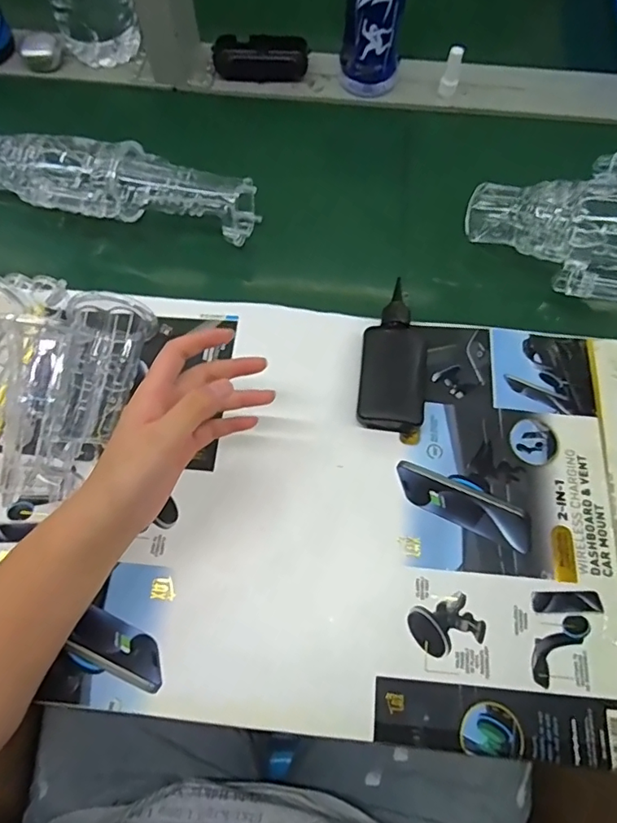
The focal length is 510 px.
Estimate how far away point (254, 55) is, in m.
0.604
